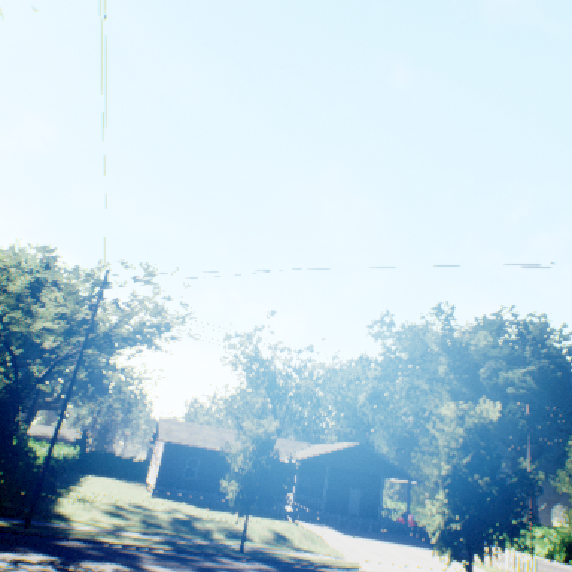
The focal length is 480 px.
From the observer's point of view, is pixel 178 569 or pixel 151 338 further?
pixel 151 338

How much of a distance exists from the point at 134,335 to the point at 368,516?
2671 cm

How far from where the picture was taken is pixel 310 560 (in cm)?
2292

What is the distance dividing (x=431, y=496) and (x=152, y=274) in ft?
60.0

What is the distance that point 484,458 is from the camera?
14.4 meters

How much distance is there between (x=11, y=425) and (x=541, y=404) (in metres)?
71.4

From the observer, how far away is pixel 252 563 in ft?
67.4

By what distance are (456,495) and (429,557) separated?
65.5ft

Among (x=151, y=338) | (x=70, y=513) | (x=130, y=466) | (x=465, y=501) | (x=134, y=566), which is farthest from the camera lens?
(x=130, y=466)

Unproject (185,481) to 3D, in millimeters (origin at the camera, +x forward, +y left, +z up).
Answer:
(38856, 8133, -16216)

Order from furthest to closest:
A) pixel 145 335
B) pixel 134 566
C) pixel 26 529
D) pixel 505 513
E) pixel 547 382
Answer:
pixel 547 382
pixel 145 335
pixel 26 529
pixel 134 566
pixel 505 513

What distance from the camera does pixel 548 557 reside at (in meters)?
45.8

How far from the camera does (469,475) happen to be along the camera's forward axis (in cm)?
1416

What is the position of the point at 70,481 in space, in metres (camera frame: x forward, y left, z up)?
(40.74, 18.22, -16.88)

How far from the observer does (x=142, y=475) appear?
2270 inches

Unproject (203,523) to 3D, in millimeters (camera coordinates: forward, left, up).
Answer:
(27999, 4825, -14187)

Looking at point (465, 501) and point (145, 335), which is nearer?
point (465, 501)

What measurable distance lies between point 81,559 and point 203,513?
51.5 ft

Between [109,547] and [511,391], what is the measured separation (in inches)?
2683

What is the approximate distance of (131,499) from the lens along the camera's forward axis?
1269 inches

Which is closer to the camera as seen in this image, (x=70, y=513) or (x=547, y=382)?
(x=70, y=513)

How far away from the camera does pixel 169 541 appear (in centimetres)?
2228

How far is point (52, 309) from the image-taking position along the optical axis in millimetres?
25515
